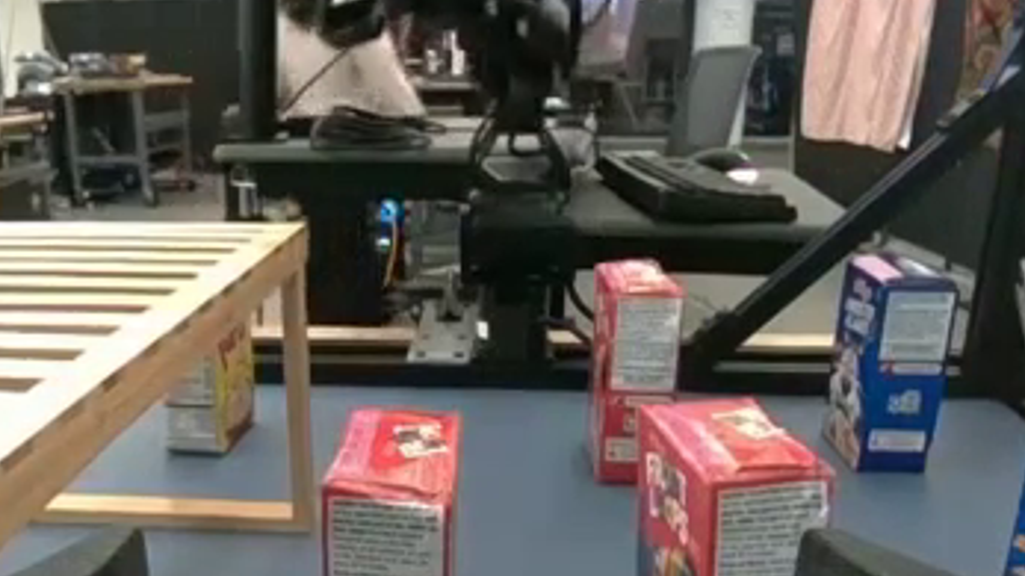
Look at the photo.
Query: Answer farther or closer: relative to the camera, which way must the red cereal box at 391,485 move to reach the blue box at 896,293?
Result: farther
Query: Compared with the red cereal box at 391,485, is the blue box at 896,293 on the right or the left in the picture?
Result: right
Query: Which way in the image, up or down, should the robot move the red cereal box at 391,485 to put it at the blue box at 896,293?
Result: up
